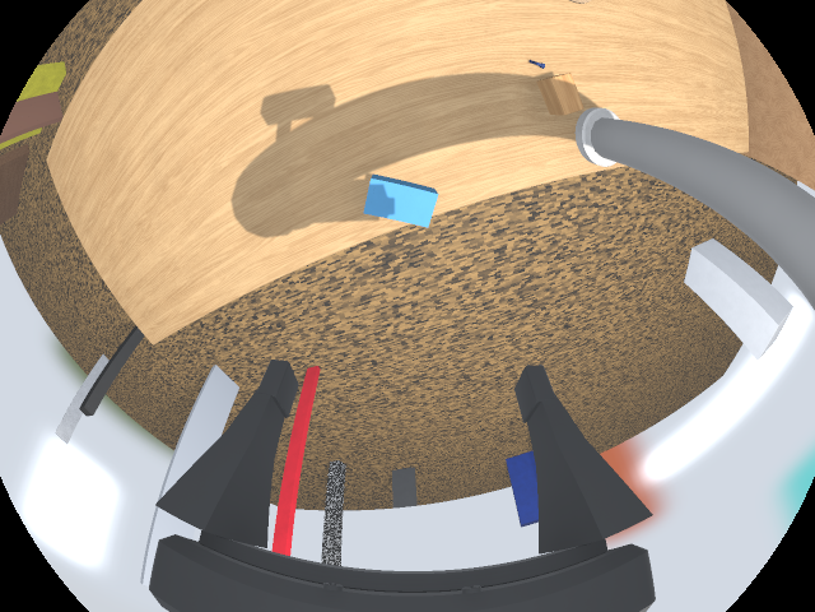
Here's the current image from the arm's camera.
The range from the camera to the block at pixel column 400, row 200 is 314 mm.
Among the surface at column 493, row 69 and the surface at column 359, row 137, the end effector's fingertips are closer to the surface at column 359, row 137.
I need to move sideways to line up with the block at pixel column 400, row 200, and the move is 12 mm to the left.
The separation between the fingertips and the surface at column 329, row 102 measures 330 mm.
The block at pixel column 560, row 94 is positioned to the gripper's right.
